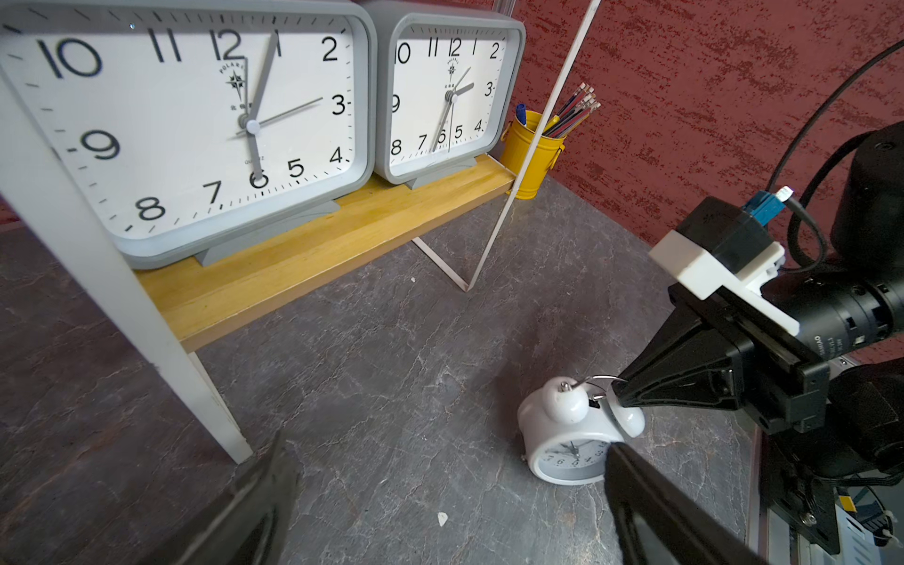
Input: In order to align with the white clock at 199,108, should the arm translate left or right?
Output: Left
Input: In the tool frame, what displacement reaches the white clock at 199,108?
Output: Left: 10.7cm, up: 8.8cm and forward: 9.1cm
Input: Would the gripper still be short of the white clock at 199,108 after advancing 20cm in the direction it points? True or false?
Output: False
